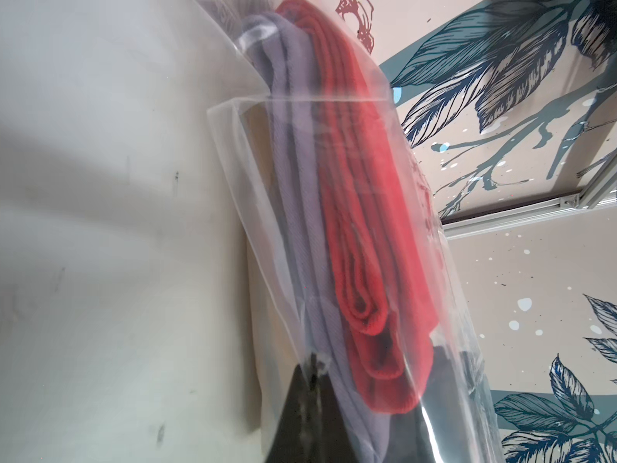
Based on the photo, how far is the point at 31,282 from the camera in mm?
92

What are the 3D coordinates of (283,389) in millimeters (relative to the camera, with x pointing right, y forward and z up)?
(-15, 156, -88)

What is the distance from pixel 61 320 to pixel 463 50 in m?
0.427

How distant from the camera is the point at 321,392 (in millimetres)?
77

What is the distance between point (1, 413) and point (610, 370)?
3.206ft

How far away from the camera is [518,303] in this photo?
716 mm

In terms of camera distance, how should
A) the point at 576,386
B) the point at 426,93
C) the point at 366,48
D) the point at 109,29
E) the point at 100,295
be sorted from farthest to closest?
the point at 576,386
the point at 426,93
the point at 366,48
the point at 109,29
the point at 100,295

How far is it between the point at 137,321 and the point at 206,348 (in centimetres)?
4.0

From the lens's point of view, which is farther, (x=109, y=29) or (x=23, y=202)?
(x=109, y=29)

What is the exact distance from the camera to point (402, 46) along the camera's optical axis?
0.300 meters

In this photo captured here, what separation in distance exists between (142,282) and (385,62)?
1.106 feet

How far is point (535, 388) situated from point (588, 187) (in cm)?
48.0

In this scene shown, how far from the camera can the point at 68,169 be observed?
0.107m

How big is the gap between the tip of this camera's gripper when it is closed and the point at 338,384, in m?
0.030

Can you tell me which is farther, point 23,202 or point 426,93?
point 426,93

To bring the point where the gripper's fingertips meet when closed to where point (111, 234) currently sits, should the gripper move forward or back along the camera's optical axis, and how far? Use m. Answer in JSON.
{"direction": "forward", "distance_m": 0.020}

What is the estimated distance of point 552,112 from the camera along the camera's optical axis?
433 millimetres

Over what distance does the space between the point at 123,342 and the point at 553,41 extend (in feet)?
1.656

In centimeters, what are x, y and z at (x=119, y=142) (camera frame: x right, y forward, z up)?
(-9.3, 12.6, 4.1)

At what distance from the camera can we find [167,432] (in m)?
0.120

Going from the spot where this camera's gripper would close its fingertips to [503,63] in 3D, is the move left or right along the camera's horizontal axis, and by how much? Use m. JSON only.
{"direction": "right", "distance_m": 0.255}

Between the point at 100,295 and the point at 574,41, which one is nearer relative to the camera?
the point at 100,295

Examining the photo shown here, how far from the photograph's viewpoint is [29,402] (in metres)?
0.087

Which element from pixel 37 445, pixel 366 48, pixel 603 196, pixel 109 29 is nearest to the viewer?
pixel 37 445

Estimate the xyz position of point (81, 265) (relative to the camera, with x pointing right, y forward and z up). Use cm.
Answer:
(-9.2, 10.5, -1.3)

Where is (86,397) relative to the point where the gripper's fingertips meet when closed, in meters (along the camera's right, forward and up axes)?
(-0.084, 0.003, -0.010)

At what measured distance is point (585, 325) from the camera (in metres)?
0.638
